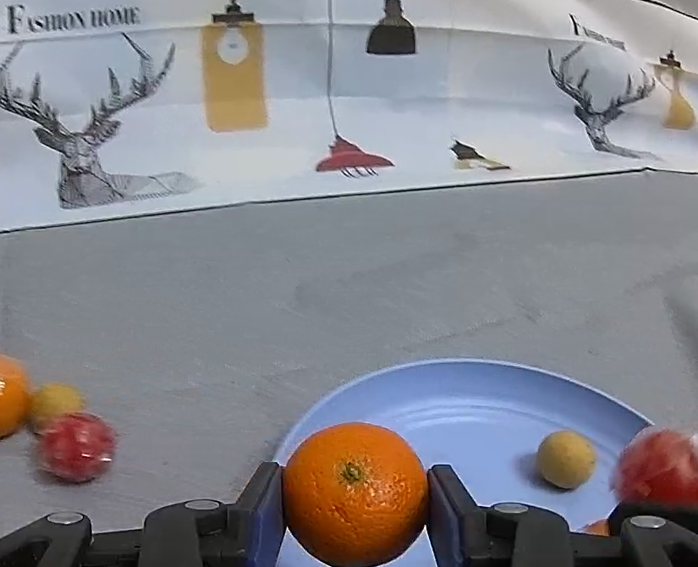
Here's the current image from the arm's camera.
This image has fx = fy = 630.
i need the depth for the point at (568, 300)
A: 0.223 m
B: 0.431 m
B
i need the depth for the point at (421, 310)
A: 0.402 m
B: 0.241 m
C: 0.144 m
A
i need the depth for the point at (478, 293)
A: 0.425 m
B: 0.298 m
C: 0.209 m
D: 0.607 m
A
